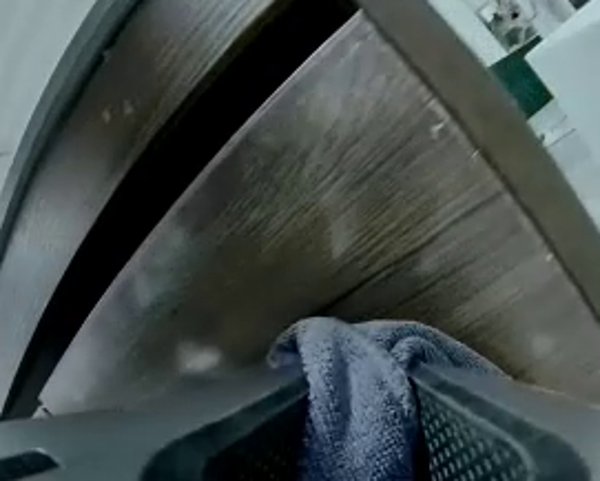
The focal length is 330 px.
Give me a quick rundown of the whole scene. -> A gripper with dark, grid-textured finger pads is holding a bluish towel against a brown wood-grain panel. A dark curved gap runs along the left side of the panel, with another wood-grain strip beyond it. Some pale surfaces and a small green patch show at the upper right.
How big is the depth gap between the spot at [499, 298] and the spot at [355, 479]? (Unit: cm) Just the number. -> 3
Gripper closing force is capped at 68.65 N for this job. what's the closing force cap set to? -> 68.65 N
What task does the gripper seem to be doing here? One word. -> Wiping
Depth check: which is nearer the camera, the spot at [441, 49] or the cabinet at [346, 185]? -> spot at [441, 49]
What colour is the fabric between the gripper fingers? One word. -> Blue
